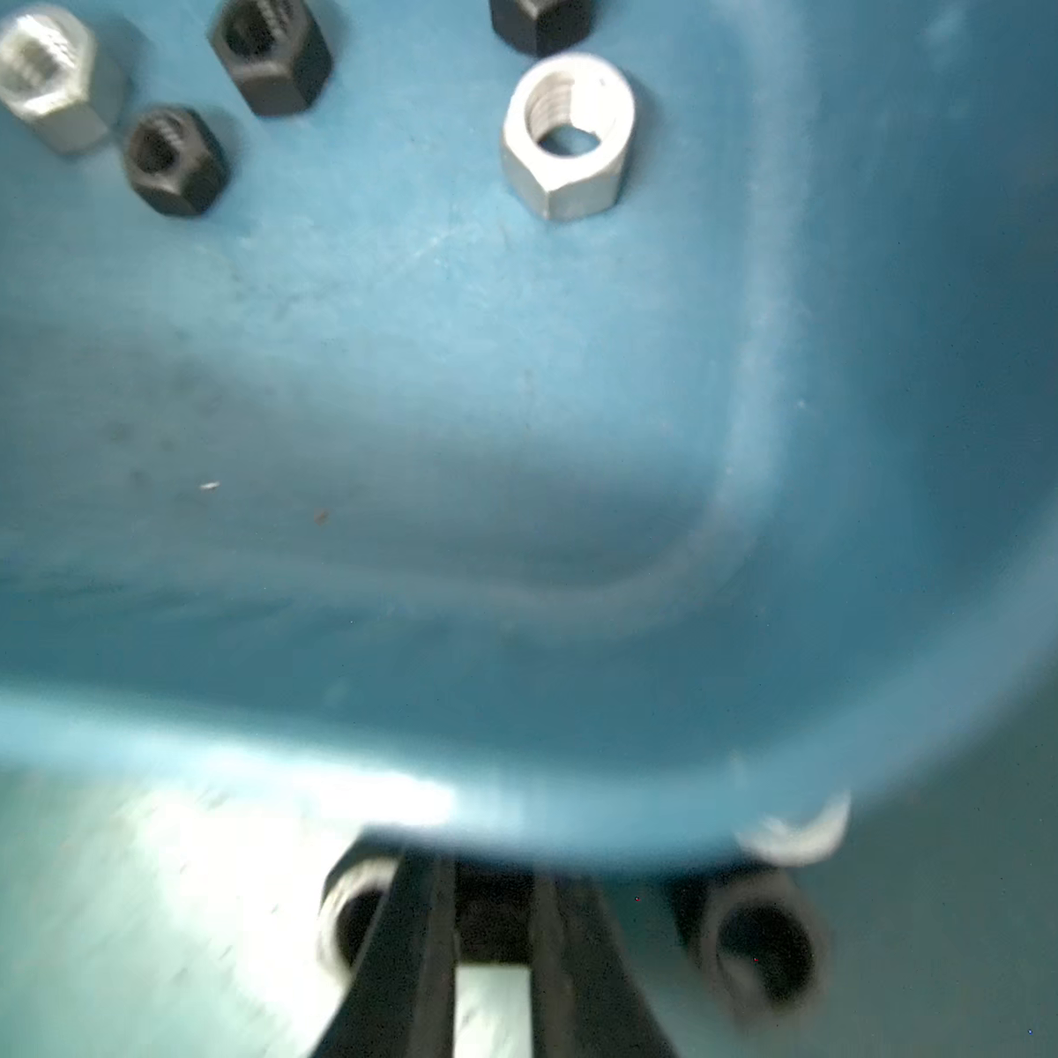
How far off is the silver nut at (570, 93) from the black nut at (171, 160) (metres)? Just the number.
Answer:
0.088
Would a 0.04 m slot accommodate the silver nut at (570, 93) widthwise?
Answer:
Yes.
